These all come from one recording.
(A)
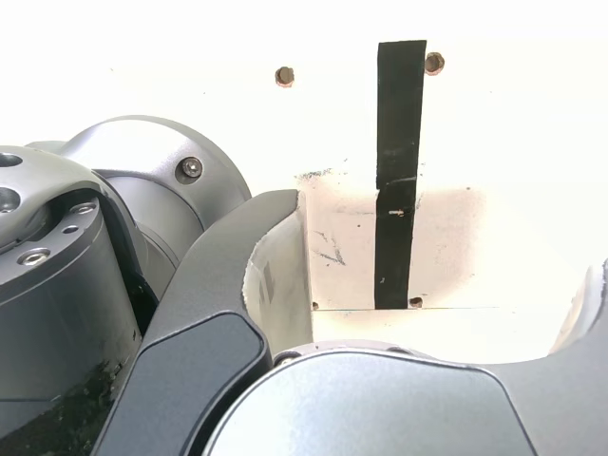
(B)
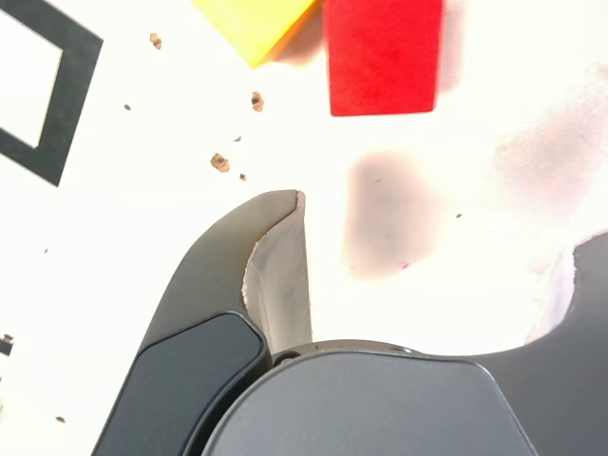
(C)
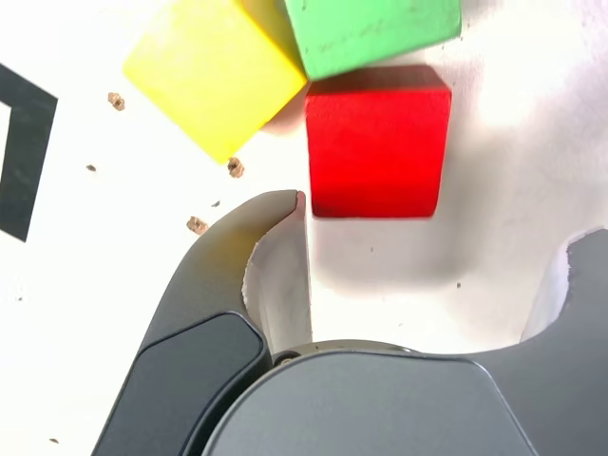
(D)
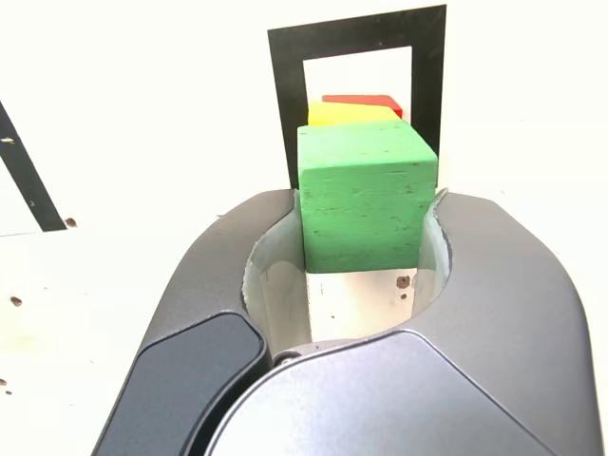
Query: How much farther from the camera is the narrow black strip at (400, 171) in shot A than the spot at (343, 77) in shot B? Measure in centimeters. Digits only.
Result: 5.0
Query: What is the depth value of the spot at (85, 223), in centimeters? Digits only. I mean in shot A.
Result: 9.8
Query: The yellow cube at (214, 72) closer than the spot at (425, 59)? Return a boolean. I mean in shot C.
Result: True
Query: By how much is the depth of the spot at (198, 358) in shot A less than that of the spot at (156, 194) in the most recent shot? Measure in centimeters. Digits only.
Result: 19.2
